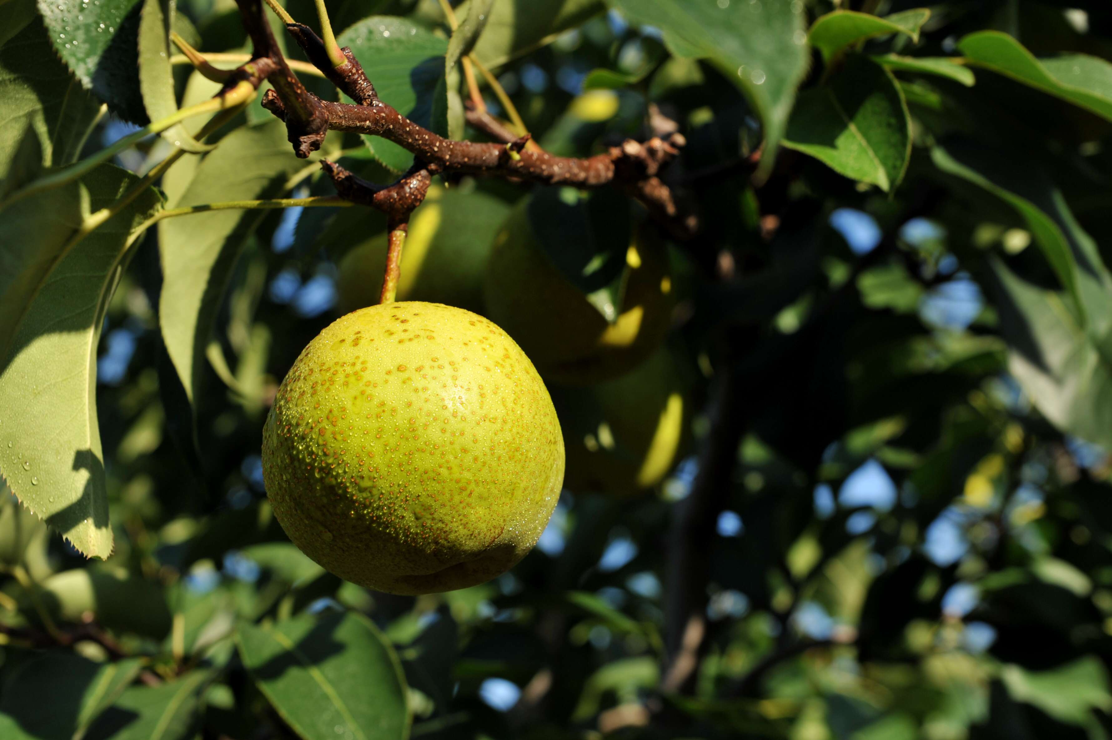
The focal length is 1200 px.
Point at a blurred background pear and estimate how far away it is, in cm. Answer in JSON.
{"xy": [570, 310], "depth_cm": 41.9}
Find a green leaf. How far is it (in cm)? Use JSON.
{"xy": [216, 239], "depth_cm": 38.3}
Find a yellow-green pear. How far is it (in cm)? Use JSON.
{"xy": [414, 450], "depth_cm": 29.4}
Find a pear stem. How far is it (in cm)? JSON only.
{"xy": [394, 262], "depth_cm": 33.1}
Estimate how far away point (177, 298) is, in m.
0.381
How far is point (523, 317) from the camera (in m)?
0.421
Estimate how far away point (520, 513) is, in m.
0.311
